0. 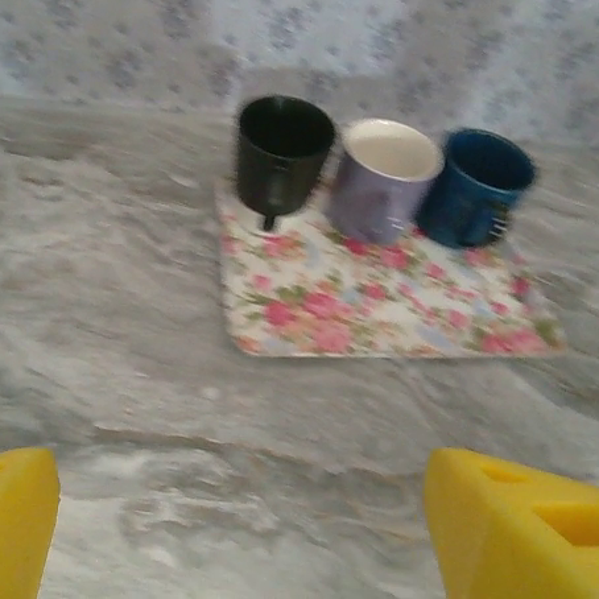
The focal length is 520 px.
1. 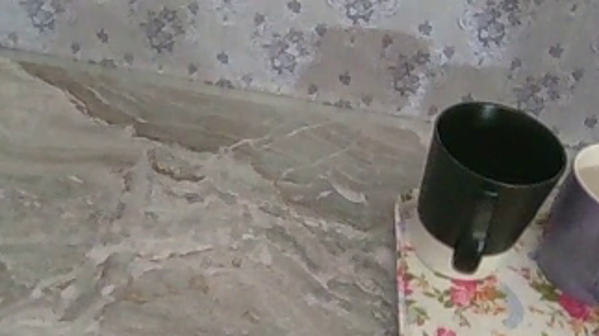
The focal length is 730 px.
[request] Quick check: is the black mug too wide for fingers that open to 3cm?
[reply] yes
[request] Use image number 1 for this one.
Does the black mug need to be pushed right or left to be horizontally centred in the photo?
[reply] left
